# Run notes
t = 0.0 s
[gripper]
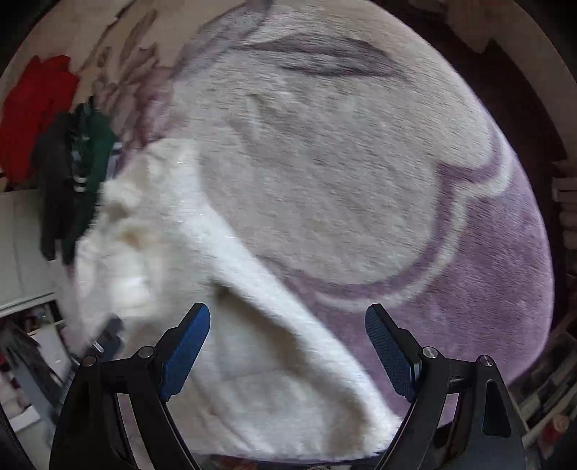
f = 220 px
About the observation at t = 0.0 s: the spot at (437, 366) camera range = 55 mm
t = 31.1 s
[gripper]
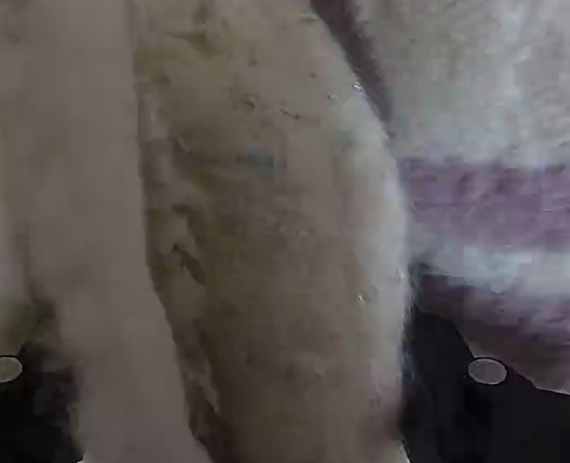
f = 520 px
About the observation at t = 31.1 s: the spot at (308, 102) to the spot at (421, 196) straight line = 29 mm
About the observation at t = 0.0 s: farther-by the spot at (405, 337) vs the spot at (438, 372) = 23 mm
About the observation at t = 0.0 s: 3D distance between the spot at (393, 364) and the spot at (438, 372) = 23 mm
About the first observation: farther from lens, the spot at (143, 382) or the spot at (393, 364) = the spot at (393, 364)
